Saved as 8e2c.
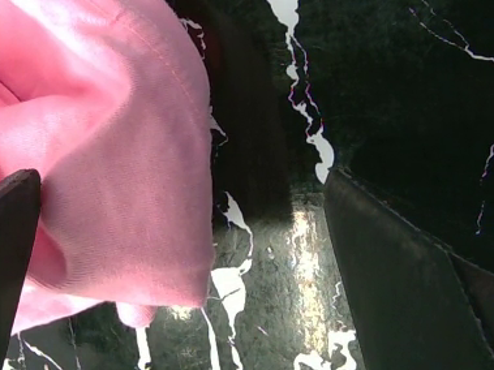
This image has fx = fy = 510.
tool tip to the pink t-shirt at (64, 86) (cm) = 5.1
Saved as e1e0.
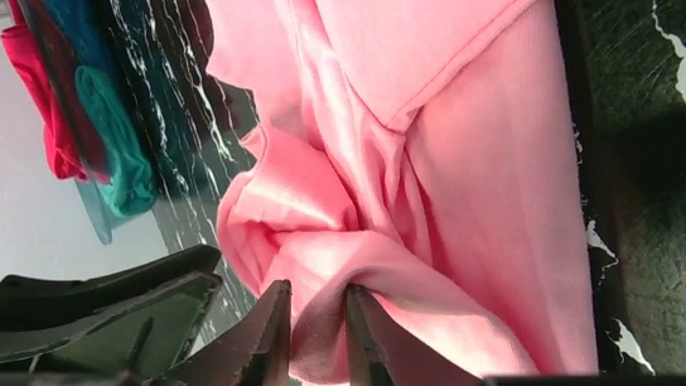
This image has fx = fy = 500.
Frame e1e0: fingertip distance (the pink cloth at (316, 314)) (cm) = 0.6
